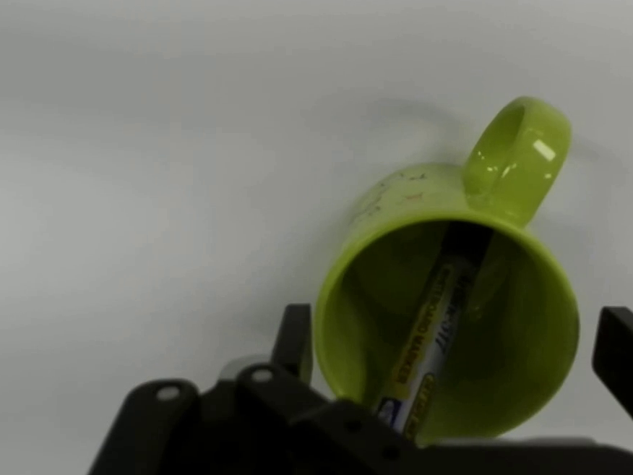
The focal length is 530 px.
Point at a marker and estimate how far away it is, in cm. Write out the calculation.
Position in the image: (436, 325)
Opposite edges: (415, 321), (454, 336)
Apparent size = sqrt((454 - 415)**2 + (336 - 321)**2) = 42 px
Actual size ~ 1.6 cm
Depth = focal length * actual size / apparent size = 530 * 1.6 / 42 = 20.2 cm
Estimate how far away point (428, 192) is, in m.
0.190
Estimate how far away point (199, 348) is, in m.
0.298
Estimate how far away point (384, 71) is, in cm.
23.8
